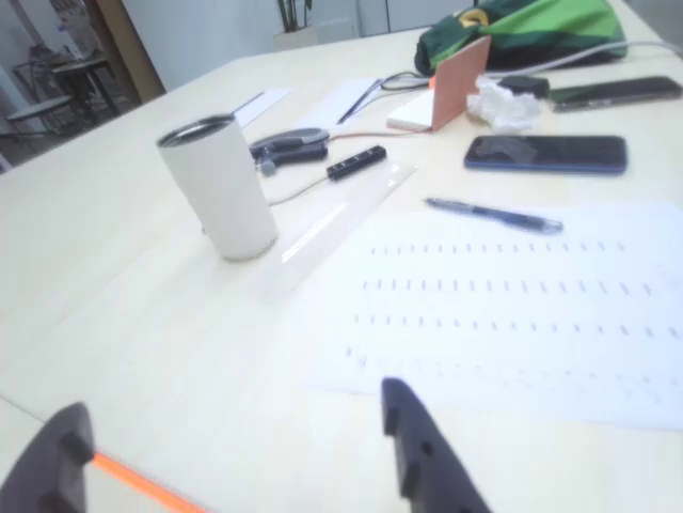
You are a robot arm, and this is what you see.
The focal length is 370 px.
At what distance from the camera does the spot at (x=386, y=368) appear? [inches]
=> 9.0 inches
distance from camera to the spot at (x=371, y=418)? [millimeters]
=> 206 millimeters
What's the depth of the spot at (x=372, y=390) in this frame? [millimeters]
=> 219 millimeters
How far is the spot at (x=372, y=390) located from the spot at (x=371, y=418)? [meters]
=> 0.017 meters
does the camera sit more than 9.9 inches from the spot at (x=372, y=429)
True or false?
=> false
